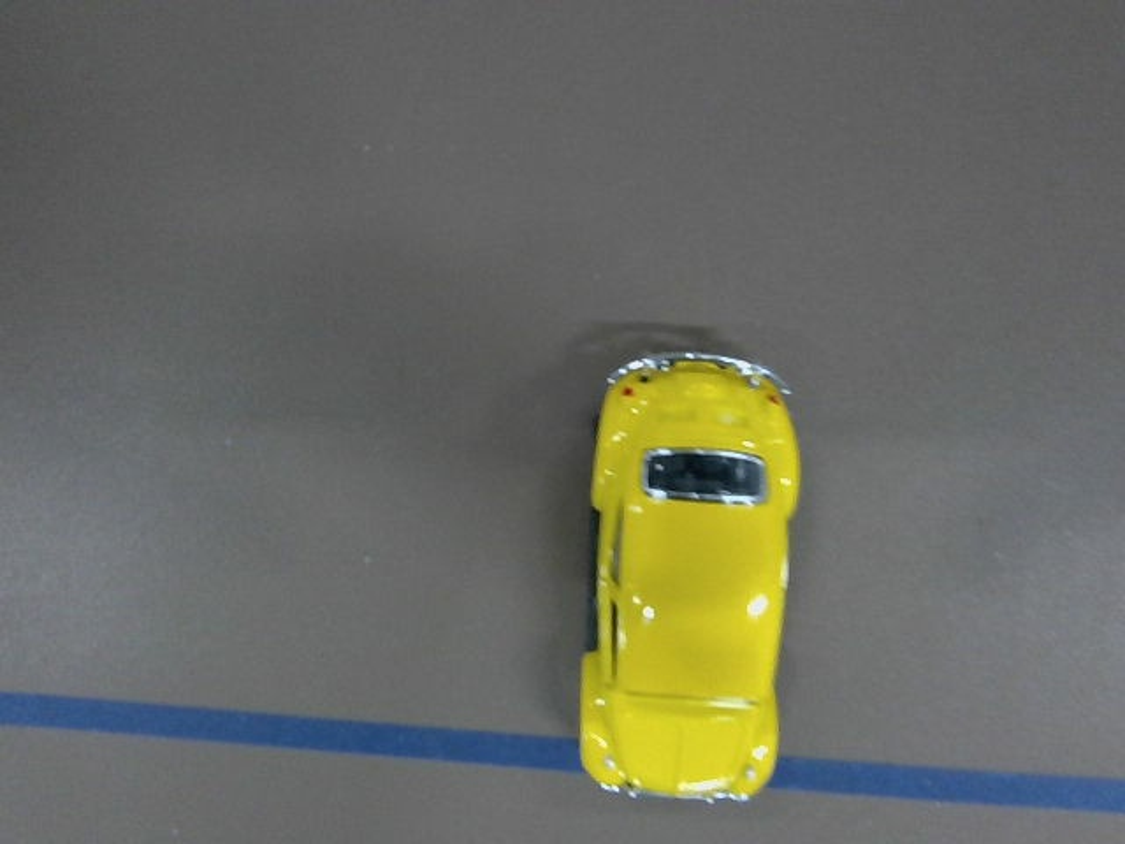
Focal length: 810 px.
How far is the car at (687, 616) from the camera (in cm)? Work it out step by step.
Physical span ≈ 9.7 cm
Edge pixels: (678, 798), (702, 353)
Span in the image = √((702 - 678)² + (798 - 353)²) = 446 px
Depth = focal length × physical span / span in the image = 810 × 9.7 / 446 = 17.6 cm
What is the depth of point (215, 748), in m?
0.21
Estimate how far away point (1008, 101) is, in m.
0.18
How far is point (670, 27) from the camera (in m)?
0.18
